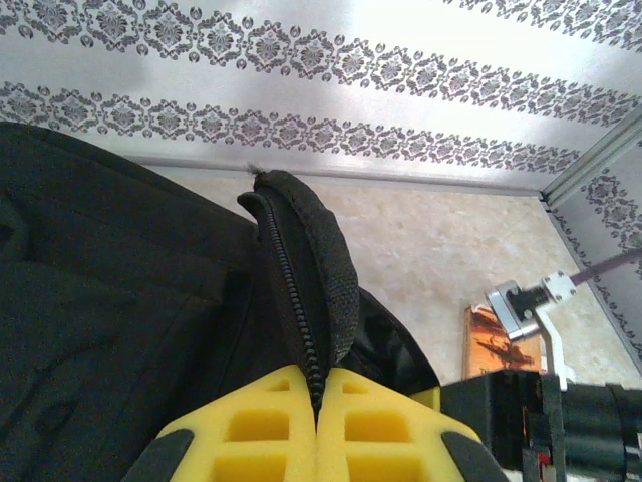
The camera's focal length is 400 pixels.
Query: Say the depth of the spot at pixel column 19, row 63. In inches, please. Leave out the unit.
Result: 18.1
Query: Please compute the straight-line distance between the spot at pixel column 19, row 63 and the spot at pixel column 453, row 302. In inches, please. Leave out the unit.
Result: 26.2
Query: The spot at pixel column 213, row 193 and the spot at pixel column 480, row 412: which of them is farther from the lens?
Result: spot at pixel column 213, row 193
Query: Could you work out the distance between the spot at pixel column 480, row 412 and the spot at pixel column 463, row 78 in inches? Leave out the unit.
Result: 20.1
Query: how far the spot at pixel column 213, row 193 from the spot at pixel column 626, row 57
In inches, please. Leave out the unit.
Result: 26.8
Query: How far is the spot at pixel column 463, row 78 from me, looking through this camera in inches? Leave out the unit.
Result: 23.5
